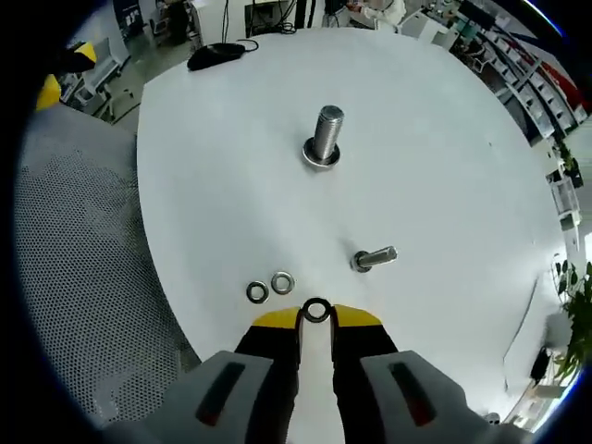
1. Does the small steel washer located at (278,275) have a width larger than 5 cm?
no
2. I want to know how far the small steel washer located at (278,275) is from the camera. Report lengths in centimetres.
15.9
